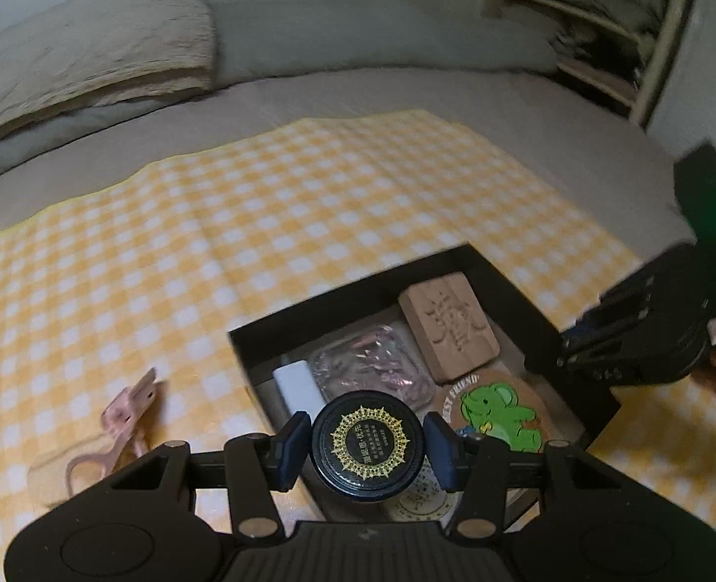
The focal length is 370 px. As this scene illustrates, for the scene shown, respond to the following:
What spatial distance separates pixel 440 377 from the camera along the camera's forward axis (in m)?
0.255

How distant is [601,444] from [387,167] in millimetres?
419

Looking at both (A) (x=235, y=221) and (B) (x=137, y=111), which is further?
(B) (x=137, y=111)

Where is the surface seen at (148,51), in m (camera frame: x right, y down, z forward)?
(-0.401, -0.478, 0.520)

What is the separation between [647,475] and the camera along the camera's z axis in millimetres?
214

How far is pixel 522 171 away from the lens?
1.786 ft

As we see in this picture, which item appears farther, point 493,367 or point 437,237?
point 437,237

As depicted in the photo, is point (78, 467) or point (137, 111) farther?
point (137, 111)

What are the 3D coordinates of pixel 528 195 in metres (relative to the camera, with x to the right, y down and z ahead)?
(0.250, -0.148, 0.495)

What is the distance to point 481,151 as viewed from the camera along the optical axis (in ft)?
1.882

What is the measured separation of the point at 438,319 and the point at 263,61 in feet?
2.552

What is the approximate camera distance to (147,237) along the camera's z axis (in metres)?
0.361

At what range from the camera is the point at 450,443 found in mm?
105

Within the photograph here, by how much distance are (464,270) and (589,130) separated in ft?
2.808

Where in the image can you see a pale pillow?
(86, 57)

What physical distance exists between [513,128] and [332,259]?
58.5cm

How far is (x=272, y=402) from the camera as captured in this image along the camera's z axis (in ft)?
0.795

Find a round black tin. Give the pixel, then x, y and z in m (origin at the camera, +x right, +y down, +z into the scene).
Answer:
(367, 447), at (0.003, 0.057, 0.127)

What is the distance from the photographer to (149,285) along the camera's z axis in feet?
1.037
